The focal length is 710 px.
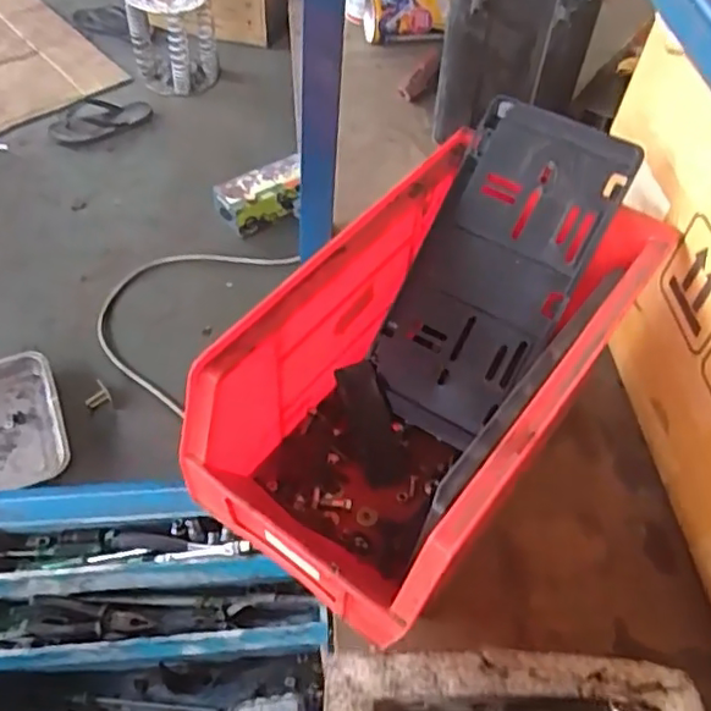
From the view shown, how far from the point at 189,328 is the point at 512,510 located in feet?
3.04

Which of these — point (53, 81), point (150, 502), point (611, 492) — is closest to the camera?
point (611, 492)

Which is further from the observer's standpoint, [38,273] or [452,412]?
[38,273]

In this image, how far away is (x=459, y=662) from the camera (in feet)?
1.51

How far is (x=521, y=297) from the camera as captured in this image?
23.50 inches

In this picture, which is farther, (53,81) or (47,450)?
(53,81)

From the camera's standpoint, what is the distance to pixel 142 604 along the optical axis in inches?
39.55

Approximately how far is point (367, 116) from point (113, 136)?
973mm

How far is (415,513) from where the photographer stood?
1.923 feet

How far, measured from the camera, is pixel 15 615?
975mm

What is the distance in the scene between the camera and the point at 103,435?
4.187 feet

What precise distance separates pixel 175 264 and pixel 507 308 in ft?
3.38

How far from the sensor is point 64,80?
176.1cm

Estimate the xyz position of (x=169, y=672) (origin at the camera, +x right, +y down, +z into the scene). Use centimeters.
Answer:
(-27.3, 46.4, 104.2)

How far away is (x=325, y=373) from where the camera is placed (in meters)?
0.61

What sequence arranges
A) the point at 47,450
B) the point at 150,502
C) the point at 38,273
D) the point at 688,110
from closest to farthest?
the point at 688,110 < the point at 150,502 < the point at 47,450 < the point at 38,273

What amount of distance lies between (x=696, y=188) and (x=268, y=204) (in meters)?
1.09

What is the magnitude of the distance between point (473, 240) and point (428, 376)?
0.12 metres

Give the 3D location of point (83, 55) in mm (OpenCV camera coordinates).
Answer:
(-689, -760, 1804)

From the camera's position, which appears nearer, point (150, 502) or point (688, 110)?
point (688, 110)

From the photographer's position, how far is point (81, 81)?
175.9 centimetres

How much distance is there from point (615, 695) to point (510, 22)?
64.3 centimetres

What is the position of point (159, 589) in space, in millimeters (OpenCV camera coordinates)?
(-279, 333, 1013)
